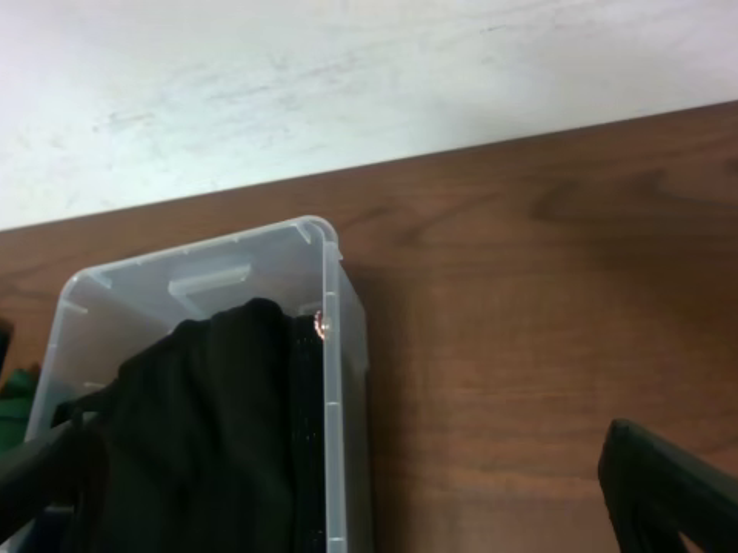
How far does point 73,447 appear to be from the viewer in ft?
0.270

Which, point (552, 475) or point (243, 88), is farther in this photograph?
point (243, 88)

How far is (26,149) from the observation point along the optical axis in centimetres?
57.5

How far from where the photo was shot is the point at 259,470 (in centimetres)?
34.0

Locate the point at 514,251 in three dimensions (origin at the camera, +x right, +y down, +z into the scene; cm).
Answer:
(13.8, -2.4, 47.9)

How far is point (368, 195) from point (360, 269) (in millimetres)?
91

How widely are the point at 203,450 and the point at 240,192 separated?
353 mm

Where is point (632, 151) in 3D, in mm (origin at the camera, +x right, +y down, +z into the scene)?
(253, -121, 484)

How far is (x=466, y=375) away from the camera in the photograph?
444 millimetres

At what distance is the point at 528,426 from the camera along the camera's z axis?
411mm

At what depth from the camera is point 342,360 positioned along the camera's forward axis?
34.8 cm

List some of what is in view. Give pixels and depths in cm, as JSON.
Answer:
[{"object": "white wall", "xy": [326, 77], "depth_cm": 46.3}, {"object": "container", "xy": [334, 307], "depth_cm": 36.0}, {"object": "black garment", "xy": [206, 430], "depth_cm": 36.8}]

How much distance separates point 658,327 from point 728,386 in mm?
61

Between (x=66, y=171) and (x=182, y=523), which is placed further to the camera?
(x=66, y=171)

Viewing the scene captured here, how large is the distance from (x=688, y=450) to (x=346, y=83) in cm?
41.3

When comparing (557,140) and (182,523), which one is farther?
(557,140)

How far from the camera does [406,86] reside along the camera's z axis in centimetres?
47.0

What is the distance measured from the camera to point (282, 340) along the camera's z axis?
1.230ft
